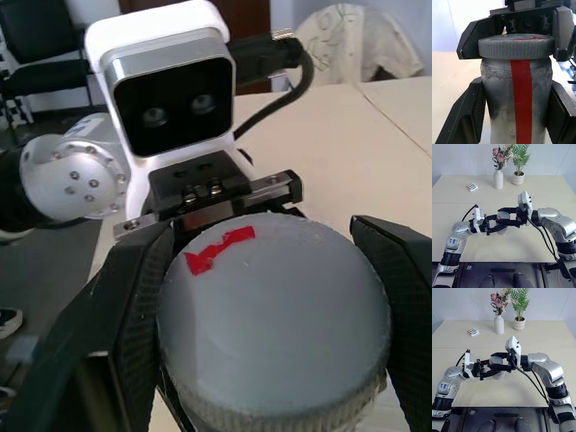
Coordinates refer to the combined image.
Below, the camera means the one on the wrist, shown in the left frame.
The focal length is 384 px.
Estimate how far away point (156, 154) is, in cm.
15.2
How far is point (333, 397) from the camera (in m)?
0.065
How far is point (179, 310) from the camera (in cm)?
7.7
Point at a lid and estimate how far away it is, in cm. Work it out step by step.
Location: (271, 330)
Edge pixels: (157, 322), (390, 322)
Size in pixels = 390 − 157 = 233 px
Physical size ≈ 4.6 cm
Distance from the camera = focal length × physical size / size in pixels = 384 × 4.6 / 233 = 7.6 cm
